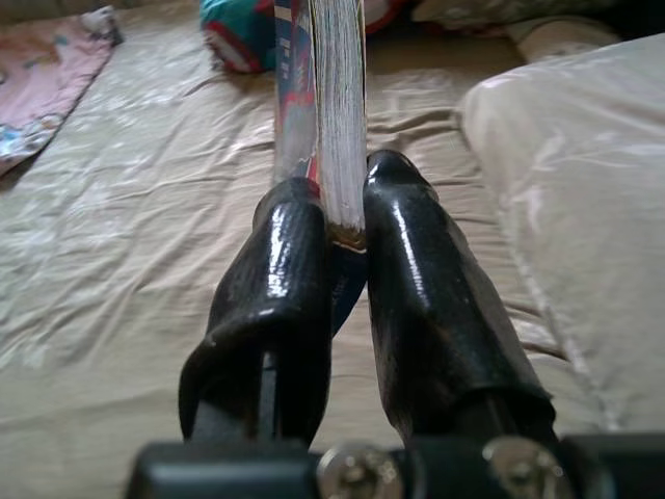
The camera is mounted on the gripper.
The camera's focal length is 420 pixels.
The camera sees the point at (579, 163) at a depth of 46 cm.
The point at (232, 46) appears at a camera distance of 88 cm.
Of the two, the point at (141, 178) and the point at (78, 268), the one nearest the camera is the point at (78, 268).
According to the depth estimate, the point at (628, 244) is 38 cm from the camera.
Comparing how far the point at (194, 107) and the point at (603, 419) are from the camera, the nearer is the point at (603, 419).
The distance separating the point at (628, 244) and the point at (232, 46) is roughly 81 cm.
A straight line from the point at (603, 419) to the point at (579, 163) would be 27 cm long.
